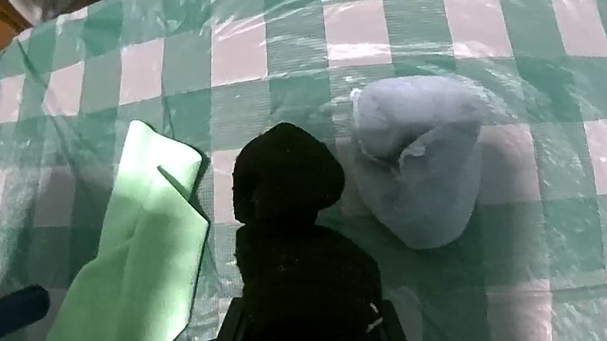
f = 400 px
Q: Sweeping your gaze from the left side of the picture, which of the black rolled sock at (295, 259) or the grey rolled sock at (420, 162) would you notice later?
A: the grey rolled sock
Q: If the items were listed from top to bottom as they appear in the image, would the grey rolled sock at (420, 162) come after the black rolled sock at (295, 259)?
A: no
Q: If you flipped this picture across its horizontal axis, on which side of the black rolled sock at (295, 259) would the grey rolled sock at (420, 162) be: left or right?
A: right
